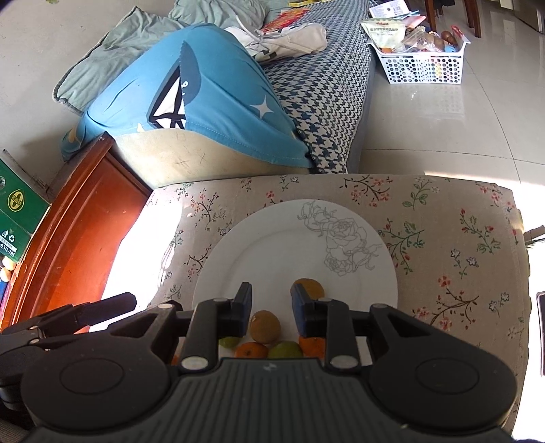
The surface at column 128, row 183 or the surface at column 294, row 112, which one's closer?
The surface at column 294, row 112
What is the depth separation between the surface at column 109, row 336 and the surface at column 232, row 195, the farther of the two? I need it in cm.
28 centimetres
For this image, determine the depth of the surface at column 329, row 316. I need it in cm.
8 centimetres
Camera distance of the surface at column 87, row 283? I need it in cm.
37 centimetres
